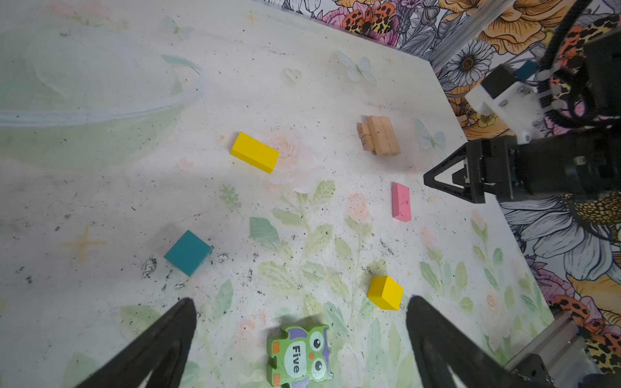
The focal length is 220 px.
- Were this image turned on its side clockwise, would the teal block at pixel column 188, row 252 be shown above or below the green owl block at pixel column 301, row 356?
= above
- Mirror this picture across its vertical midline: is the teal block at pixel column 188, row 252 now left or right of centre?
= right
- With image x growing to the right, if the target is the yellow bar at pixel column 255, row 152 and the gripper is at the yellow cube at pixel column 385, row 292, is the error (target x minus gripper x) positive or negative?
= negative
- In an unmirrored copy of the camera image, which side of the yellow cube at pixel column 385, row 292 would the yellow bar at pixel column 255, row 152 appear on: right or left?
= left
